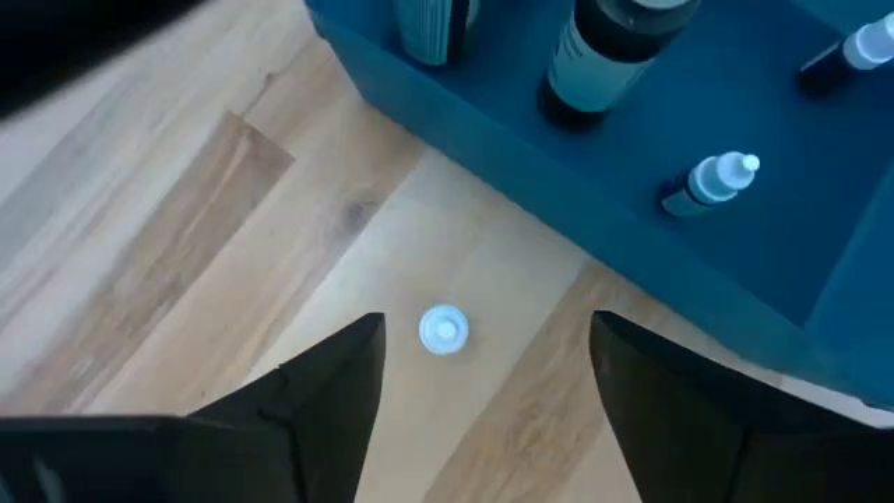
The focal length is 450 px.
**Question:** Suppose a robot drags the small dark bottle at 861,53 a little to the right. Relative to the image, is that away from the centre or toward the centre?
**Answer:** away from the centre

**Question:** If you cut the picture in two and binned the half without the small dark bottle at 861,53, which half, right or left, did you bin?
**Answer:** left

